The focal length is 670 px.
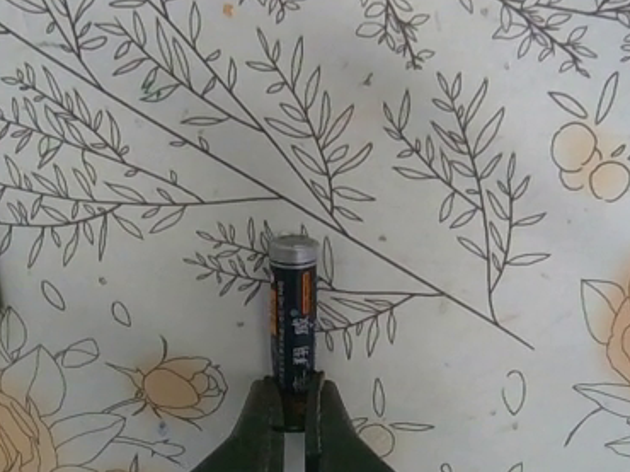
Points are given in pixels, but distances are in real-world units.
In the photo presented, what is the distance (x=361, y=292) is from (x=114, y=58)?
68mm

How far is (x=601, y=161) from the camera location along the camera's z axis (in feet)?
0.45

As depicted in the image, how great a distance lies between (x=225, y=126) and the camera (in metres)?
0.14

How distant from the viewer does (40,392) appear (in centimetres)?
15.1

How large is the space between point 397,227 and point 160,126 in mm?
52

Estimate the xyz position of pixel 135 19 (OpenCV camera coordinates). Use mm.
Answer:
(-35, -41, 133)

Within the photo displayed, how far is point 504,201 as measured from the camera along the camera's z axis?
0.14 meters

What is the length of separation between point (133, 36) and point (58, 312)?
0.200 ft

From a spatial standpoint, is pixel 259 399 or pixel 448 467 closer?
pixel 259 399

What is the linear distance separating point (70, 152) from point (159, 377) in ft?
0.17

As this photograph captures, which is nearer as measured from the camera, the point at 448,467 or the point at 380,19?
the point at 380,19

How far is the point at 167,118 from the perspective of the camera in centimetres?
13.7

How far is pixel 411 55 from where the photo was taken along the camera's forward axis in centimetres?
13.3

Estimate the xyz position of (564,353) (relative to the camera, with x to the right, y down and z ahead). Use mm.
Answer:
(55, 26, 146)

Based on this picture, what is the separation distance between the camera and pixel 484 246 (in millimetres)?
141

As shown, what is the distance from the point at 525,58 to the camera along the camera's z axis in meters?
0.13

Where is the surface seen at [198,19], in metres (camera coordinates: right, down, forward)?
(-0.022, -0.041, 0.132)

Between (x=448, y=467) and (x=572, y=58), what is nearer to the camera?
(x=572, y=58)

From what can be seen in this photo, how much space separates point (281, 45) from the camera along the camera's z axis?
133 mm

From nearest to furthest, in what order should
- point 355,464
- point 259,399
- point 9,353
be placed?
point 355,464, point 259,399, point 9,353

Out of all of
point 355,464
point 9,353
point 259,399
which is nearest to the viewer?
point 355,464

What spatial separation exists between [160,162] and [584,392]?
0.10 metres

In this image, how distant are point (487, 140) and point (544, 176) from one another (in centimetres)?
1.4
